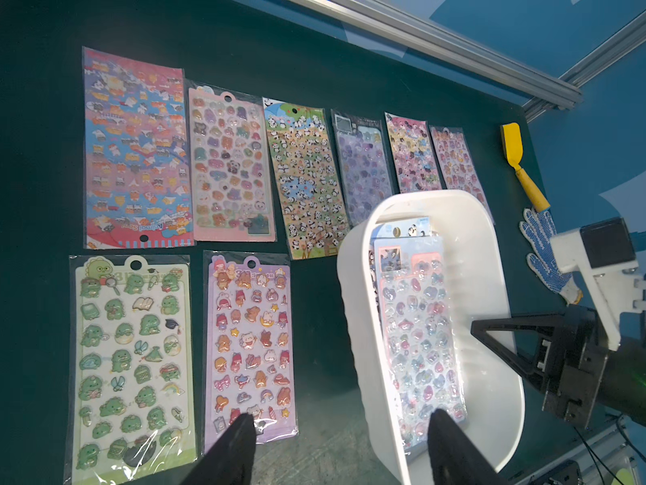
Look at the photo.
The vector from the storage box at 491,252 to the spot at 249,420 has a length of 0.268 m.
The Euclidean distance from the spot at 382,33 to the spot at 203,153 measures 0.341 m.
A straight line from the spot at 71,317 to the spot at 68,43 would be 0.277 m long.
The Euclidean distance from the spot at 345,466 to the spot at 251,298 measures 0.221 m.
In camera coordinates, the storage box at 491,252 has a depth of 0.264 m.
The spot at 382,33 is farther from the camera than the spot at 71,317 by 0.186 m.
